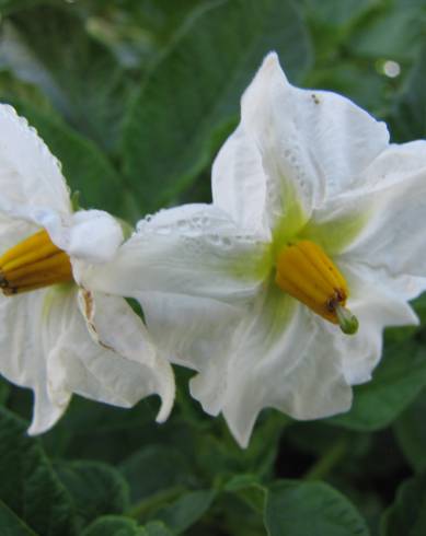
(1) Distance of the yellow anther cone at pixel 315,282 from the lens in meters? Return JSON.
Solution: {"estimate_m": 0.111}
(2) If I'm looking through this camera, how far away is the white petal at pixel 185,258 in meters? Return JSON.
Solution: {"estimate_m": 0.107}
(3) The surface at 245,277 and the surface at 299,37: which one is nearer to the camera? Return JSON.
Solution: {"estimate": "surface at 245,277"}
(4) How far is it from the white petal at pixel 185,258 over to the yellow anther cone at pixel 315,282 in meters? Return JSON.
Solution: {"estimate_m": 0.012}
